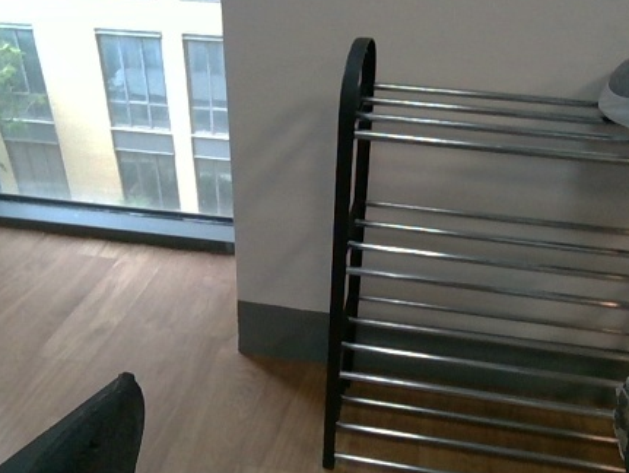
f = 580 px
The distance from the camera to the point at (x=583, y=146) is 62.0 centimeters.
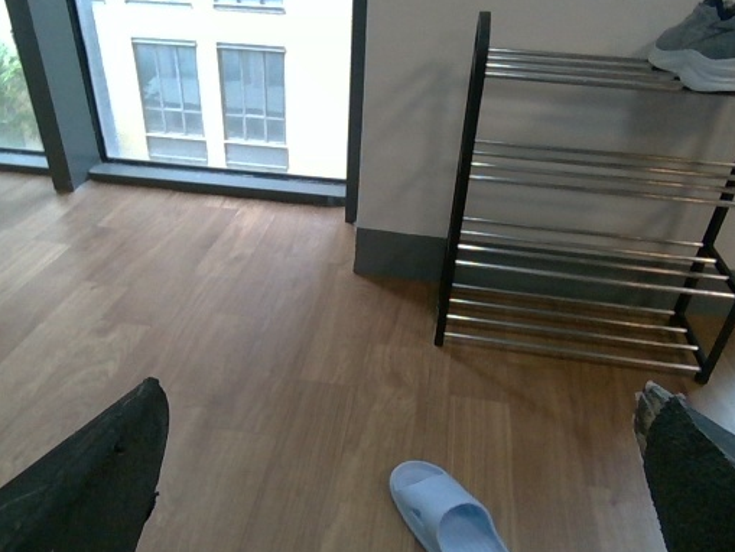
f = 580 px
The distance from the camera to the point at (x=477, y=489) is 76.3 centimeters.
